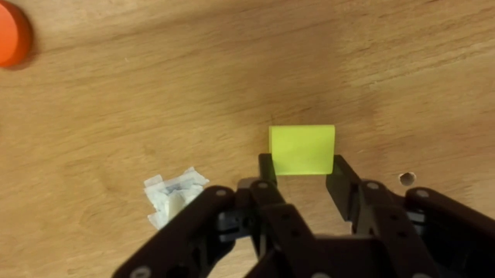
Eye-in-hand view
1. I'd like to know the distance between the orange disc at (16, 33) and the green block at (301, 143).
Roughly 16.8 centimeters.
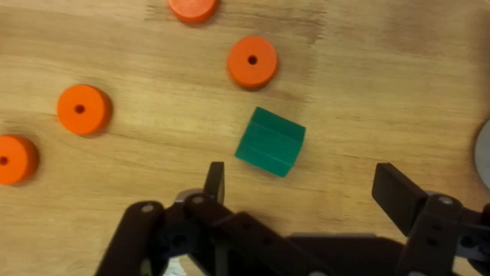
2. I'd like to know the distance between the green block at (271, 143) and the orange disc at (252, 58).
Roughly 6.8 centimeters.
